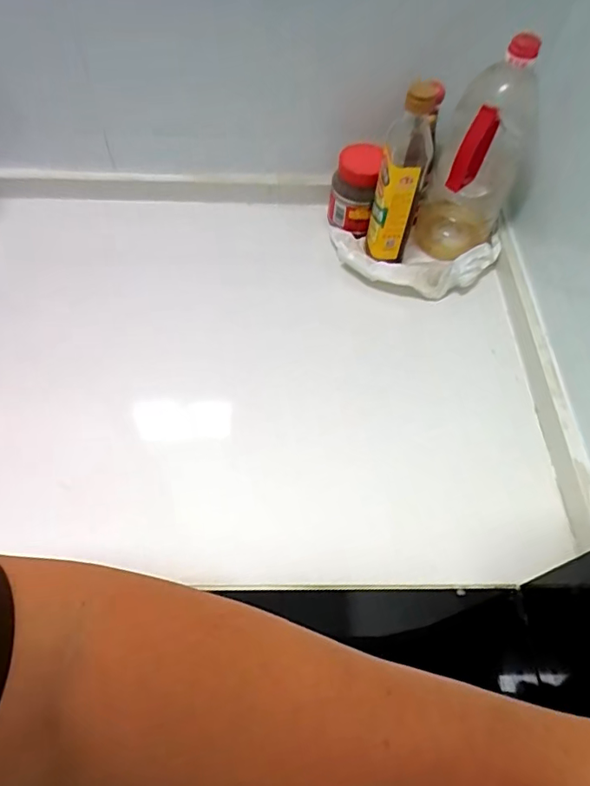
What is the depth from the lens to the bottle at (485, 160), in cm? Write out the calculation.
Edge pixels: (527, 32), (442, 261)
True size parallel to the image plane ≈ 32.4 cm
Size in the image = √((527 - 442)² + (261 - 32)²) = 244 px
Focal length ≈ 510 px
Depth = focal length × true size / size in the image = 510 × 32.4 / 244 = 67.7 cm
